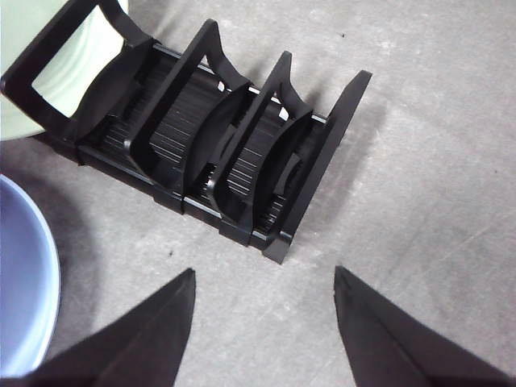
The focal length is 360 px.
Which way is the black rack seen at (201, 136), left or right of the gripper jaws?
Left

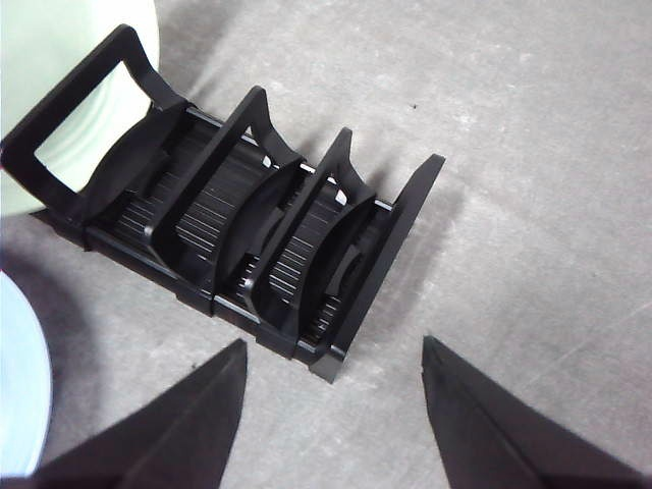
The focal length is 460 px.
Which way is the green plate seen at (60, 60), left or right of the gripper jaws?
Left

